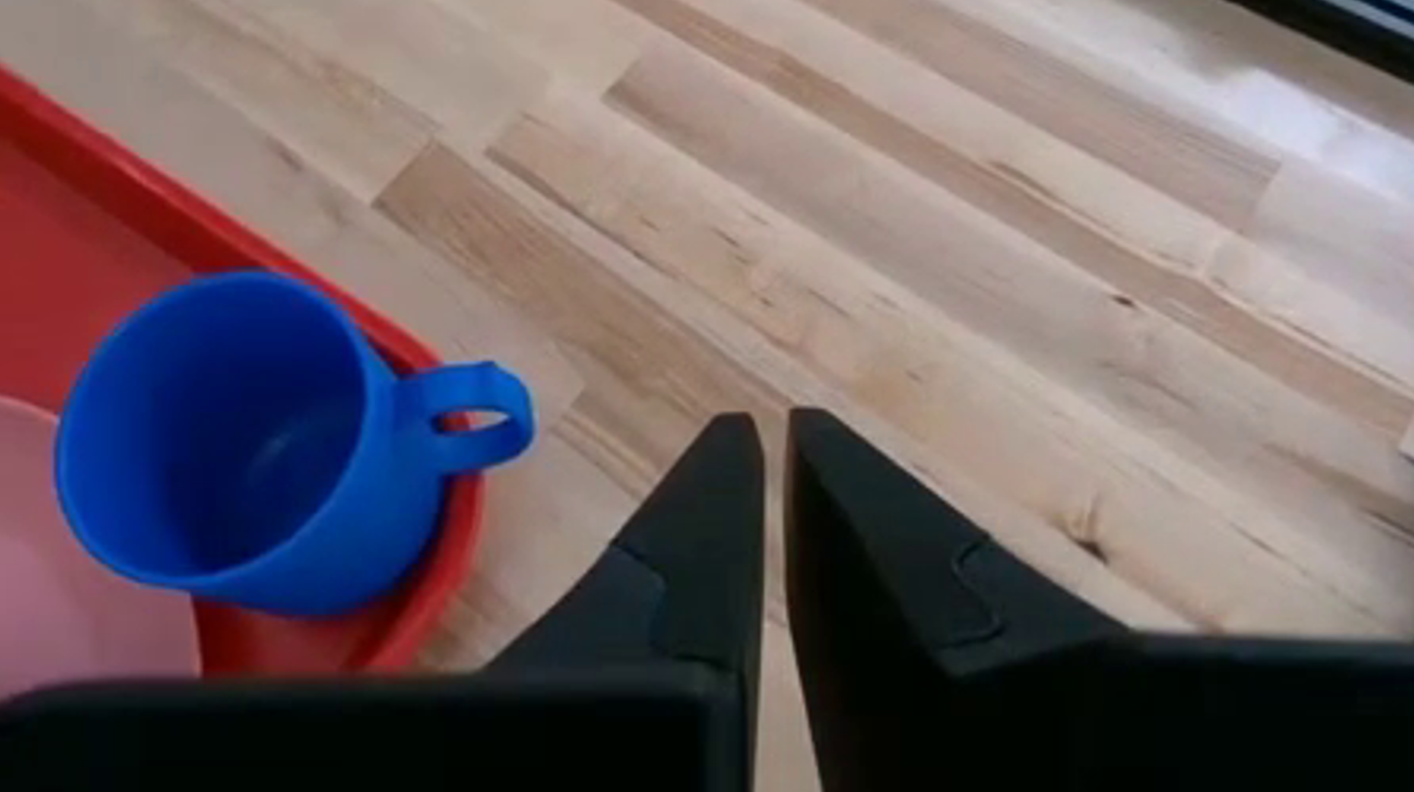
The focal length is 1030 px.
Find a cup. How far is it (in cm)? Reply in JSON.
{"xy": [252, 457], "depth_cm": 34.4}
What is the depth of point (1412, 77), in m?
0.39
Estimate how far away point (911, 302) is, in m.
0.37
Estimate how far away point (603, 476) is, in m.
0.35
